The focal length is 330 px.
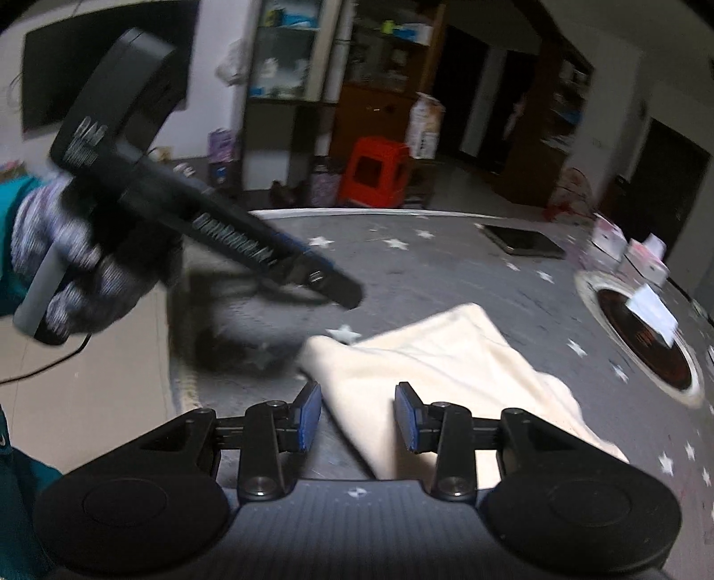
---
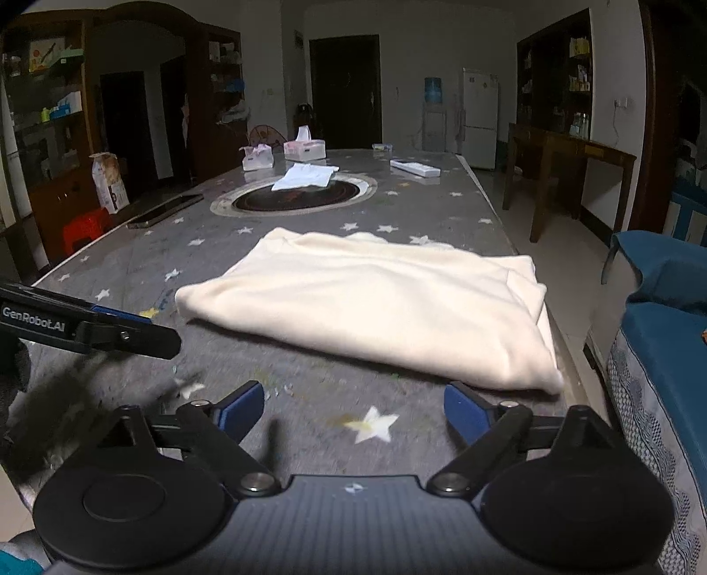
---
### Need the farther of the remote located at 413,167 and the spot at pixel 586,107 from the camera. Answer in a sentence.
I think the spot at pixel 586,107.

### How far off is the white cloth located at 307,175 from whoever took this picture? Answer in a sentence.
The camera is 0.670 meters from the white cloth located at 307,175.

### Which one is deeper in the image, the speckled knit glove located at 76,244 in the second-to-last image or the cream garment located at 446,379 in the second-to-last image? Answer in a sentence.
The cream garment is the farther one.

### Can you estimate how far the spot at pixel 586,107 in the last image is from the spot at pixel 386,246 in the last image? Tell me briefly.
About 3.245 meters, straight-line.

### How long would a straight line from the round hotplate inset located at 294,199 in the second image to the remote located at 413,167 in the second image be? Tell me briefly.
Just about 0.295 meters.

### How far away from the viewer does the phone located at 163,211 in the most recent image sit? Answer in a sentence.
It's about 0.529 meters away.

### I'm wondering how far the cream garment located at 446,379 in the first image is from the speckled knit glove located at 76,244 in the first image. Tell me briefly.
Around 0.213 meters, point to point.

